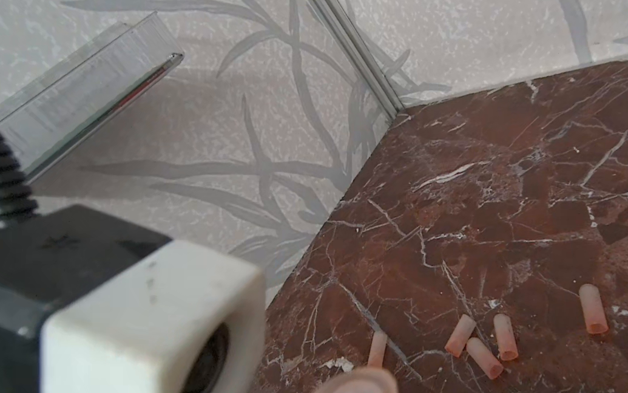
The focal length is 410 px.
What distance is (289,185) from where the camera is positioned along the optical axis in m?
0.761

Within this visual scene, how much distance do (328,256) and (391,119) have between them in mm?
360

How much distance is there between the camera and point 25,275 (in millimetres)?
73

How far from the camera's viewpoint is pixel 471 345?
13.83 inches

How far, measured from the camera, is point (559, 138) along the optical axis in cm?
46.2

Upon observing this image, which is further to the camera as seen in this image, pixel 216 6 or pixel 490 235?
pixel 216 6

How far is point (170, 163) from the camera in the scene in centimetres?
66.1

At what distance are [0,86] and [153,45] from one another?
0.184 metres

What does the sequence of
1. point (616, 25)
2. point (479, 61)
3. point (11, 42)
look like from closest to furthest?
point (616, 25), point (11, 42), point (479, 61)

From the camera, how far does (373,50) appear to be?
811 mm

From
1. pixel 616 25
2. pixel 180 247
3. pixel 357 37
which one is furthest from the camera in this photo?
pixel 357 37

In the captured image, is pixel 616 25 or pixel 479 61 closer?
pixel 616 25

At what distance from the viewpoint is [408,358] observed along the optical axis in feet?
1.341

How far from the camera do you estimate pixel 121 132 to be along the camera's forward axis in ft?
2.063

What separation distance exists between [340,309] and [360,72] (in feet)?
1.599

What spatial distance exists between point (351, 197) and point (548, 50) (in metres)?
0.383

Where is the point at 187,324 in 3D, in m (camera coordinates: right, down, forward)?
(-0.019, 0.019, 0.069)

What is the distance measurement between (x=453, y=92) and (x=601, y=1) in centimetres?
27.8

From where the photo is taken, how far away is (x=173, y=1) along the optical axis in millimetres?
664

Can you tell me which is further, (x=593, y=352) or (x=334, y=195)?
(x=334, y=195)

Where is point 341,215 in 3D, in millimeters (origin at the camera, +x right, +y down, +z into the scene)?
(51, 32, 696)

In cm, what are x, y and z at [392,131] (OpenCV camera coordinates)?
(15.6, -11.7, 78.7)

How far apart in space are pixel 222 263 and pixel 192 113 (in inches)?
24.76
